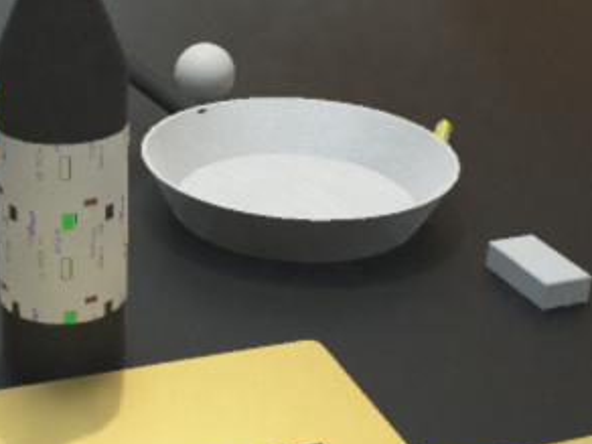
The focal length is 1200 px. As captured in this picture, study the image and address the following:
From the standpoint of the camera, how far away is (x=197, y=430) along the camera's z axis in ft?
2.105

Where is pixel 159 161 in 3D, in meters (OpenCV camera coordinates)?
(-0.107, -0.047, 0.925)

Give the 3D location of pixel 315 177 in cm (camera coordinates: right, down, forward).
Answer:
(1.5, -3.7, 97.9)

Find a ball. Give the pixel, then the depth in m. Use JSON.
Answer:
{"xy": [205, 74], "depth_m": 1.094}

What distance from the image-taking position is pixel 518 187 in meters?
0.998

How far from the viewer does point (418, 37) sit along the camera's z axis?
4.484 ft

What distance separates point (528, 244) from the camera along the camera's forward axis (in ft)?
2.810

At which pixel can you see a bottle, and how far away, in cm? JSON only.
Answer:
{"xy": [61, 144], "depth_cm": 62.8}

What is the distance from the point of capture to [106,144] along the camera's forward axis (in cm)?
64.2

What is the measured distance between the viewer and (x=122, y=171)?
66.4 centimetres

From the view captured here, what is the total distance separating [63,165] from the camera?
24.91 inches

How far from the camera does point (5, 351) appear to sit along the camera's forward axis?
0.703m
